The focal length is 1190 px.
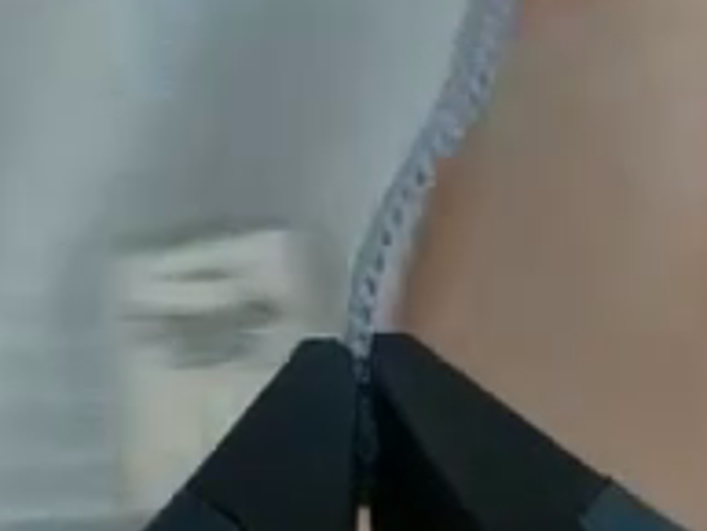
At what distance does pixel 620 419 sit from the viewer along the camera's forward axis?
168 millimetres

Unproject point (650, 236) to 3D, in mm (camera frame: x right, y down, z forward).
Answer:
(40, -4, 165)

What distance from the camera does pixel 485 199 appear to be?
16.9 cm

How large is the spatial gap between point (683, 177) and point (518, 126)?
0.075ft

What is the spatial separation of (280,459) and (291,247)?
0.092 meters

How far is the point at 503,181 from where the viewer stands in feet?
0.551

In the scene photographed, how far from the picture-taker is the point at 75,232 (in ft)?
0.583

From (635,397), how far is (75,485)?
84 mm

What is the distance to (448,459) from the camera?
0.266 feet

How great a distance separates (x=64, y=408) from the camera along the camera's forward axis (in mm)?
181

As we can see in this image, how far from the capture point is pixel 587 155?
16.5cm

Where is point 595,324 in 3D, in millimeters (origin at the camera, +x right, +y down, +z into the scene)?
(33, 8, 168)

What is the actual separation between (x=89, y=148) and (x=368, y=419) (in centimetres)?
9.8

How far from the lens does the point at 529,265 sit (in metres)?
0.168

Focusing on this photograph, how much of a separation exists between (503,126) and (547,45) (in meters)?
0.013

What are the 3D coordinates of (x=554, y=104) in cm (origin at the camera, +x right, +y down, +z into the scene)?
(2.7, -2.2, 16.5)

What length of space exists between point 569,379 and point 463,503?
9.7 cm

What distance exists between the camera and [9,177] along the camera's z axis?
0.180 meters
